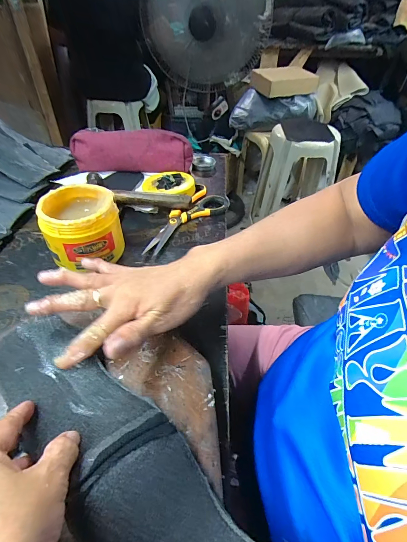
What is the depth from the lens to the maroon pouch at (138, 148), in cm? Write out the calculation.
Opposite edges: (70, 150), (192, 150)
Actual span across the line of sight ≈ 24.0 cm
Span in the image = 192 - 70 = 122 px
Focal length ≈ 300 px
Depth = focal length * actual span / span in the image = 300 * 24.0 / 122 = 59.0 cm
